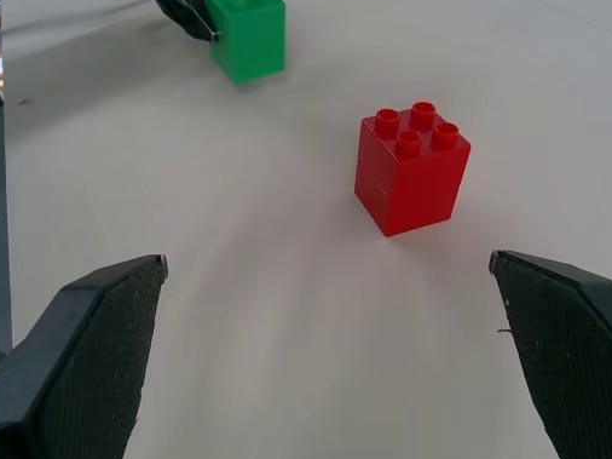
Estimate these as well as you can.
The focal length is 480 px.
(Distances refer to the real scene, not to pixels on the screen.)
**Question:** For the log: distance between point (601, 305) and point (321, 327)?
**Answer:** 11 cm.

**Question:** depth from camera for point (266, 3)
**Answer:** 25 cm.

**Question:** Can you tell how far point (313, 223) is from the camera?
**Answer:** 21 cm.

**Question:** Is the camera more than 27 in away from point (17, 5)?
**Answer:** No.

